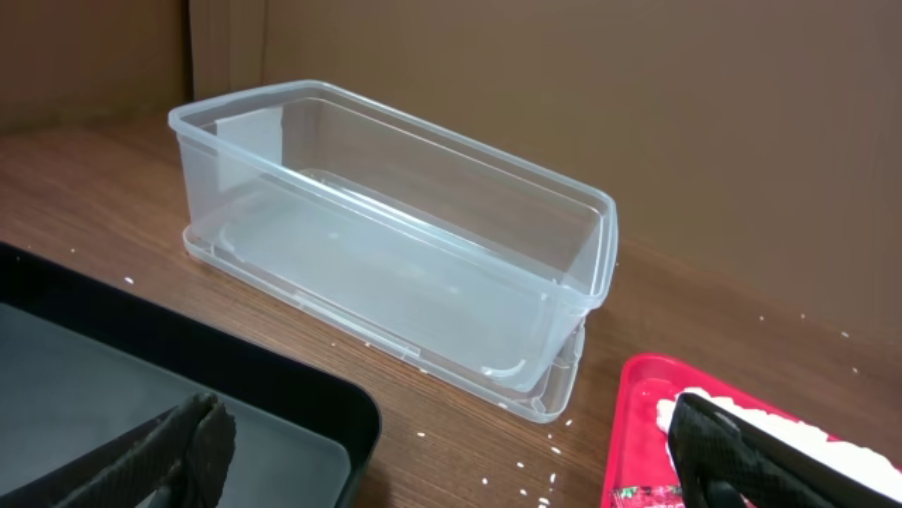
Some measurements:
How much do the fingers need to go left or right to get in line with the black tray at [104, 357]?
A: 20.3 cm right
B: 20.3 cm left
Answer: B
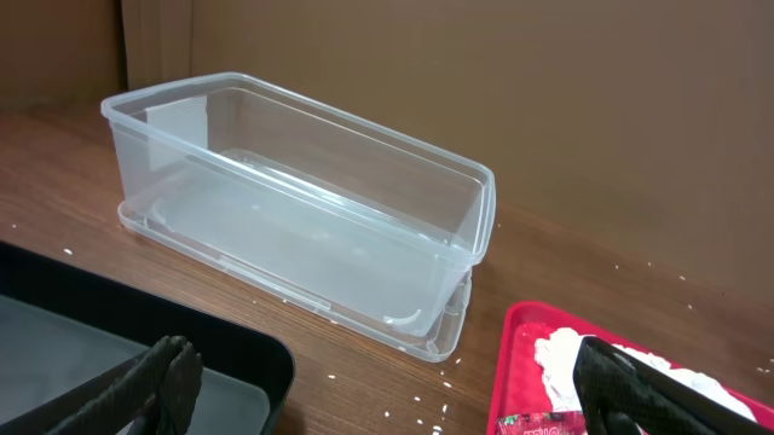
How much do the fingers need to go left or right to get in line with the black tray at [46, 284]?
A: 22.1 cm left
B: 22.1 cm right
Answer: A
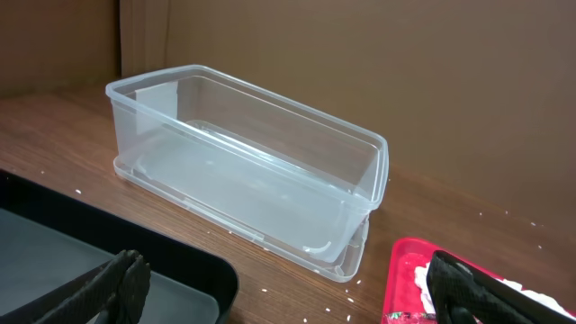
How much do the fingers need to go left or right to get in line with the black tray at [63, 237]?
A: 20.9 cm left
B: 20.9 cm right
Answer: A
